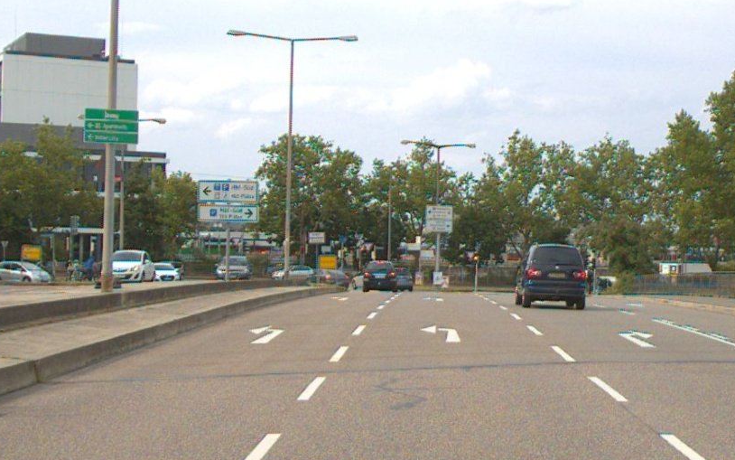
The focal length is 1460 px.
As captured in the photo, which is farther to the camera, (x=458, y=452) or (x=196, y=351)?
(x=196, y=351)

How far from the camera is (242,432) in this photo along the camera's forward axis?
12554mm

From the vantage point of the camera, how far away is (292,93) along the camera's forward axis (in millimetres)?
64086

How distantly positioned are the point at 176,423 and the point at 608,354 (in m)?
9.56

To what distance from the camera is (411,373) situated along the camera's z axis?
18160 mm

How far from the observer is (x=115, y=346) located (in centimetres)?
2106

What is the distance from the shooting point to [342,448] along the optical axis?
37.7 ft

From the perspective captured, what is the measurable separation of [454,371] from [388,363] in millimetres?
1315

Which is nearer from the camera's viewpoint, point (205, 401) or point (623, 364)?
point (205, 401)

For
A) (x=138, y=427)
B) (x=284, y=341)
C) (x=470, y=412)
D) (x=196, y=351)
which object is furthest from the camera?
(x=284, y=341)

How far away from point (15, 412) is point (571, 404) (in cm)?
544

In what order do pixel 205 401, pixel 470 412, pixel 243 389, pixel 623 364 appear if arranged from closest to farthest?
pixel 470 412 → pixel 205 401 → pixel 243 389 → pixel 623 364

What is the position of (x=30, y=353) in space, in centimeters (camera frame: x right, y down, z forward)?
(-401, 141, 1775)

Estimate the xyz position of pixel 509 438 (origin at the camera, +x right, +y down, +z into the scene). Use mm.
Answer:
(1175, 1644, 11968)

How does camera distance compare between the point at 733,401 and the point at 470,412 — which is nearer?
the point at 470,412

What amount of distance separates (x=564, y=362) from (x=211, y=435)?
8296 mm

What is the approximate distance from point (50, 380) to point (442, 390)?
4745 millimetres

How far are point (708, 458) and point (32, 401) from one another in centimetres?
750

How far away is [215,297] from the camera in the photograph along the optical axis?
3573 cm

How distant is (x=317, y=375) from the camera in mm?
18152

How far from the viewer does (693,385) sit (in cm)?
1672

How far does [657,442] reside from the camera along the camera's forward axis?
1174cm

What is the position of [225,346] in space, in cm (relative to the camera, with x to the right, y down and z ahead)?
(-223, 175, 2327)
